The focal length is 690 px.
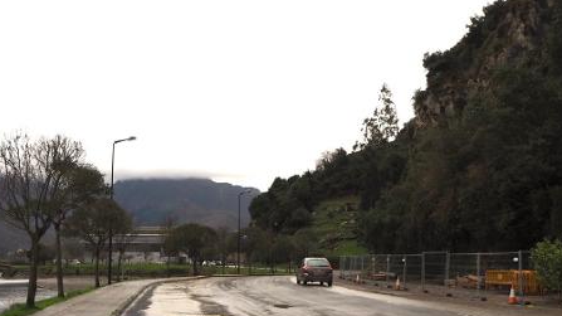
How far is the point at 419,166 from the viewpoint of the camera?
54.0m

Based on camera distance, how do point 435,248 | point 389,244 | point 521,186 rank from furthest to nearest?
point 389,244, point 435,248, point 521,186

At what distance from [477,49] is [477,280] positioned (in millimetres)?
48913

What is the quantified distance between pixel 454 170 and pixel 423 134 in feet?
62.0

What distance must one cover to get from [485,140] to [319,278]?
13.3m

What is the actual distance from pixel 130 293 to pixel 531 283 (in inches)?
734

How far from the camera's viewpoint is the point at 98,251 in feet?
162

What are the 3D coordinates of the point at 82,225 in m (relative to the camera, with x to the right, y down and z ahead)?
(-13.41, 4.58, 46.80)

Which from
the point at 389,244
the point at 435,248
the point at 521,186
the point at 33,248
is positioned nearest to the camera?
the point at 33,248

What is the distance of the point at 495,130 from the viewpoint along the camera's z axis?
39.8m

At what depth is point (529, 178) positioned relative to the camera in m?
36.0

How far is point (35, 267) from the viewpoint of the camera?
27.8 metres

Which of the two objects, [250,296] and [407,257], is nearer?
[250,296]

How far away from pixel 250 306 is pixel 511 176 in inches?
714

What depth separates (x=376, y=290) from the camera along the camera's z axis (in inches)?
1522

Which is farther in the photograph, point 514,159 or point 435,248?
point 435,248

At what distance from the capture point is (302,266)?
4588 cm

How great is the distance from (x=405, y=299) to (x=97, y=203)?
23.8m

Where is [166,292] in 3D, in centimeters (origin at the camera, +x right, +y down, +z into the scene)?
(-625, 734, 3795)

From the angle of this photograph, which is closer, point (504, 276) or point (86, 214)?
point (504, 276)

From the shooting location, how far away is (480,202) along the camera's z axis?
39617mm

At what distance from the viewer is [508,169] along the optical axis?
3712 centimetres

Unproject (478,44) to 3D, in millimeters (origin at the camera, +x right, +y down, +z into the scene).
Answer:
(21857, -12534, 76769)
